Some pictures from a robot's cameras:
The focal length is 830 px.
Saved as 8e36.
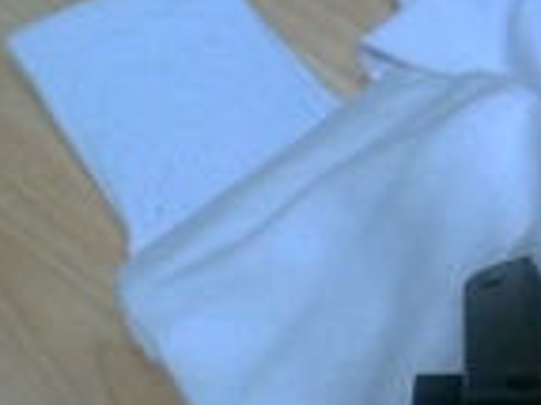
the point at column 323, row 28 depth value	279mm.
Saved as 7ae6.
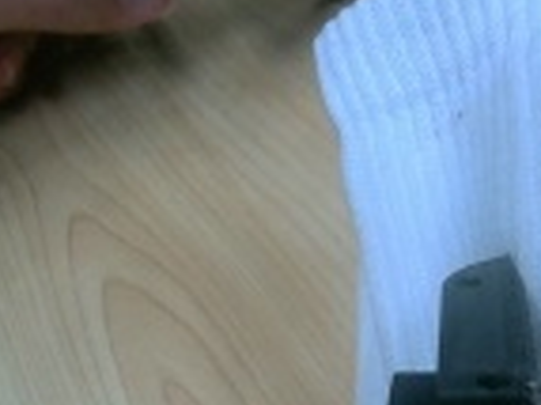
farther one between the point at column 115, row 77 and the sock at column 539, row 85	The point at column 115, row 77.
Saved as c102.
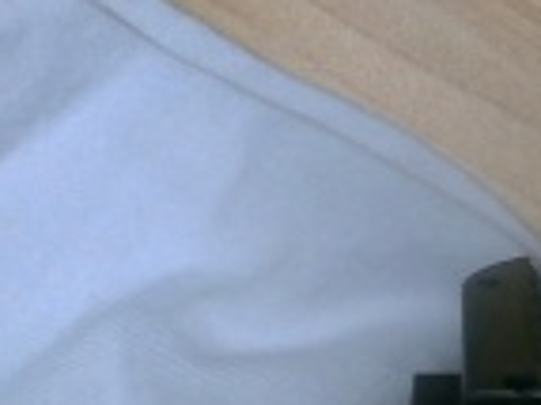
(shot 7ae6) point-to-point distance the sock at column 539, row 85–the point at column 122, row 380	149mm.
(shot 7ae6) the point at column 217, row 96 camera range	278mm.
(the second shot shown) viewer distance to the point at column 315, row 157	250mm.
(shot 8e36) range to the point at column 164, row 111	265mm.
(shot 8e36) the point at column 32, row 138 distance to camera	271mm.
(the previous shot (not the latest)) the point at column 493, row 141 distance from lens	114mm.
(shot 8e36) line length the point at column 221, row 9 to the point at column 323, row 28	34mm.
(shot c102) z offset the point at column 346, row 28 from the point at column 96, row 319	34mm.
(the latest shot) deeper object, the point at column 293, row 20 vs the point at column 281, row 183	The point at column 293, row 20.
